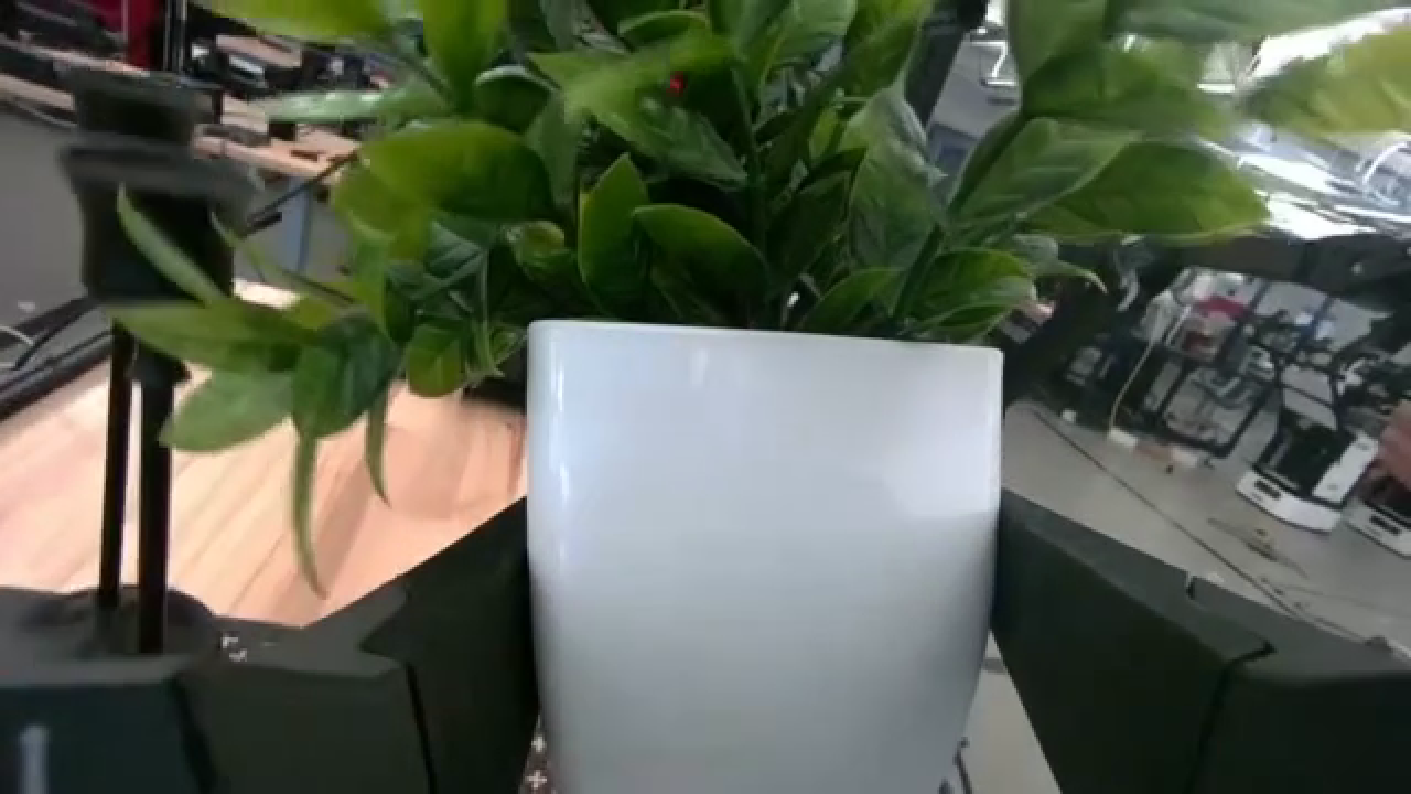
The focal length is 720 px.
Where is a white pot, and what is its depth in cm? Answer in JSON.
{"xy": [766, 464], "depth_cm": 7.8}
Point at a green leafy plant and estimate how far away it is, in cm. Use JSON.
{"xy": [781, 228], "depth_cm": 9.4}
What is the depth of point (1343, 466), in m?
4.26
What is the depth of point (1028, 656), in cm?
8.9
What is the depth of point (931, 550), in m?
0.08
